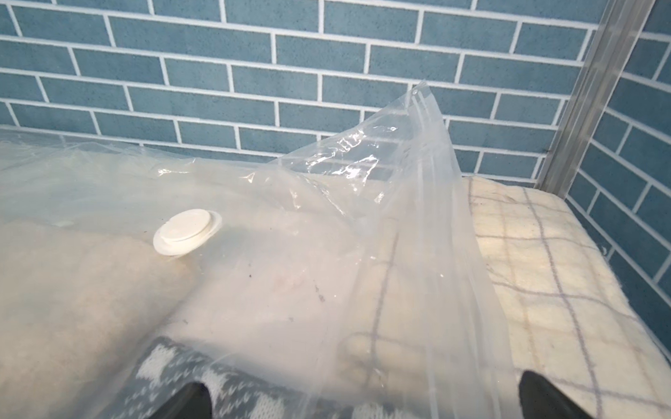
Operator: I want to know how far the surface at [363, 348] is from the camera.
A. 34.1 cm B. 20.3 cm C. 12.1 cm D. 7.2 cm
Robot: B. 20.3 cm
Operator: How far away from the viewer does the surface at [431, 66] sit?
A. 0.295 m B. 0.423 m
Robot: B. 0.423 m
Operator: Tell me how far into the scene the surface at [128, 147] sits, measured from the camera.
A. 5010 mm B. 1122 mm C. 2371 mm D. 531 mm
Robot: D. 531 mm
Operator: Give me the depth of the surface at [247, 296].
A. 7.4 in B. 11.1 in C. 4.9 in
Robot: B. 11.1 in
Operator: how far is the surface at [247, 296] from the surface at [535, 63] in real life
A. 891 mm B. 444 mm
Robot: B. 444 mm
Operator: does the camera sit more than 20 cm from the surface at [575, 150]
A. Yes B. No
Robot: A. Yes
